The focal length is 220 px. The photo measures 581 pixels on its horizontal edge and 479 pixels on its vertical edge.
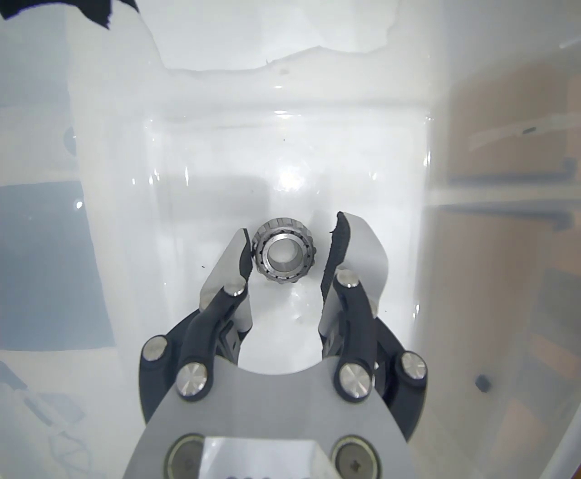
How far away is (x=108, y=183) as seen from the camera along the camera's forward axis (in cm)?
12.2

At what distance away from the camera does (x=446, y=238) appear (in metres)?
0.129

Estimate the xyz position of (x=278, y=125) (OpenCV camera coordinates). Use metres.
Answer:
(-0.004, -0.059, 0.124)

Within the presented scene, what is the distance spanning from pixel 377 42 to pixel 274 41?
0.196ft

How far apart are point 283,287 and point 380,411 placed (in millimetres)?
95

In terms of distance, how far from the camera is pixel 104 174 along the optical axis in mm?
121

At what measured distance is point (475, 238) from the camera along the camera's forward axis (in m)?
0.109

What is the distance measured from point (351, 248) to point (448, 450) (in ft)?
0.519

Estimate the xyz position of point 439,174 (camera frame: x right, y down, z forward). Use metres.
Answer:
(0.095, -0.033, 0.129)

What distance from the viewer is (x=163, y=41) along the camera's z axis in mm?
112

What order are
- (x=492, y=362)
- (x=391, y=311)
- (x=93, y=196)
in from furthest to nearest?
(x=391, y=311) → (x=93, y=196) → (x=492, y=362)

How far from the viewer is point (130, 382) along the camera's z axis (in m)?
0.146

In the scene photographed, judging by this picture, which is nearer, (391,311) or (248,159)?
(248,159)

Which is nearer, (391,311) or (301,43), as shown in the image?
(301,43)

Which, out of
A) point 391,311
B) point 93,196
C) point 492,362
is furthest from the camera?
point 391,311

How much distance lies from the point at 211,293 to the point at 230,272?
0.012 meters

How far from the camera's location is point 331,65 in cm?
12.0

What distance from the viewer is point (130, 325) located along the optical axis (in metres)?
0.138

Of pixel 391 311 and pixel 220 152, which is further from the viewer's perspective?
pixel 391 311

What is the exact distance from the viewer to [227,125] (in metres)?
0.122

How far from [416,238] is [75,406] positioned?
283mm

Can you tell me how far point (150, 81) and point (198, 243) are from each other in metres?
0.095

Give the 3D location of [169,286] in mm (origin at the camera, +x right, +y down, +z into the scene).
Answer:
(-73, 37, 136)
